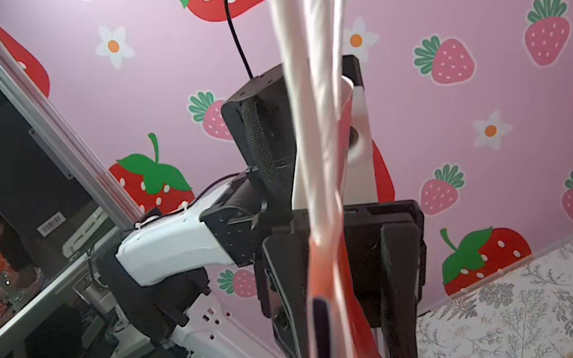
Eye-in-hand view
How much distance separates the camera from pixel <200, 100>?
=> 785 millimetres
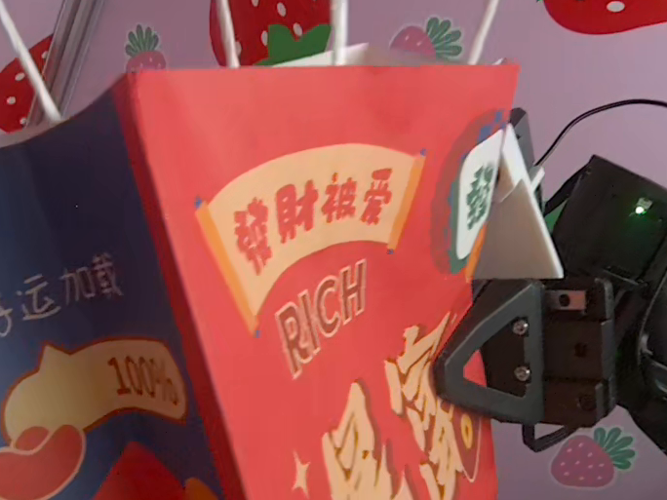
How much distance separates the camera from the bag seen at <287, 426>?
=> 141 millimetres
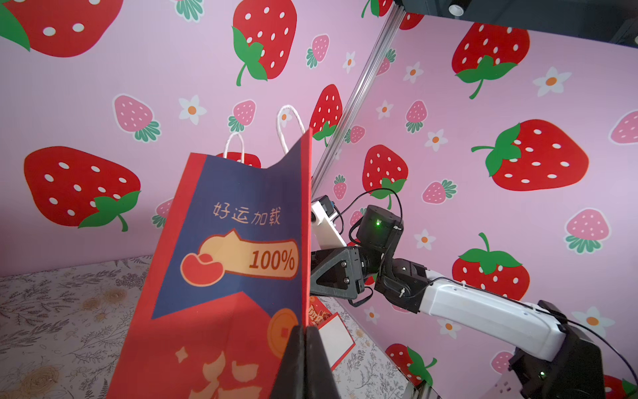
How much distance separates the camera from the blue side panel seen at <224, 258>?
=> 145 millimetres
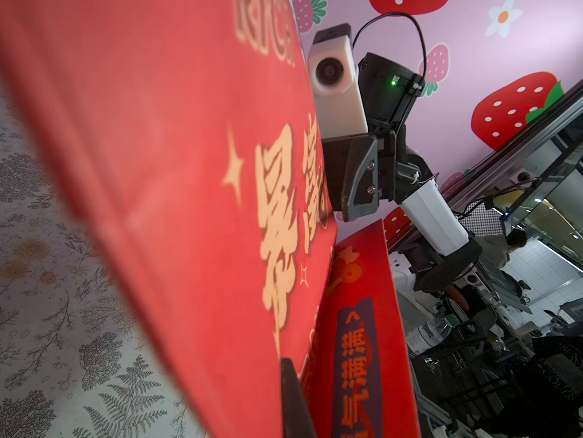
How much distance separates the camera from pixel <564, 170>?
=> 473 millimetres
